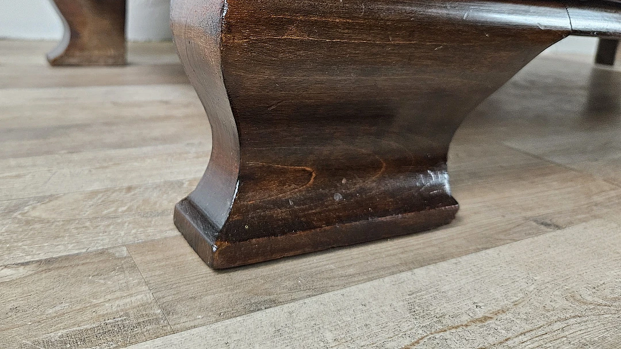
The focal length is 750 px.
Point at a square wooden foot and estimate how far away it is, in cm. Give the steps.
Position in the image: (336, 101)
Edge pixels: (177, 204), (563, 7)
Size in the image = sqrt((563 - 177)^2 + (204 - 7)^2) = 433 px
Physical size: about 20.0 cm
Depth = focal length * physical size / size in the image = 750 * 20.0 / 433 = 34.6 cm
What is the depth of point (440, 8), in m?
0.356
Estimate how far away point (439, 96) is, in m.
0.383
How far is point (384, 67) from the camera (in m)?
0.352
